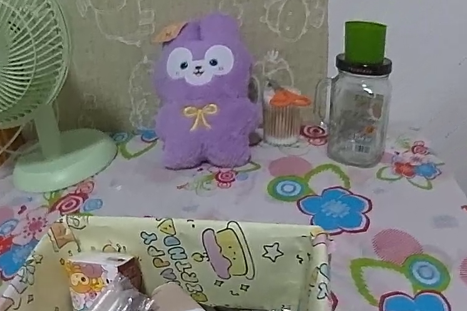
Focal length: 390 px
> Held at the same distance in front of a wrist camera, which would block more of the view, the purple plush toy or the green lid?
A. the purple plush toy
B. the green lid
A
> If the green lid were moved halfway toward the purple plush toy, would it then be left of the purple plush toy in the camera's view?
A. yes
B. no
B
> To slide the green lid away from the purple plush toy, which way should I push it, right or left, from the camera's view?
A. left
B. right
B
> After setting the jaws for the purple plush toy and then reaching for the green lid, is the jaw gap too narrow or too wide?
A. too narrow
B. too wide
B
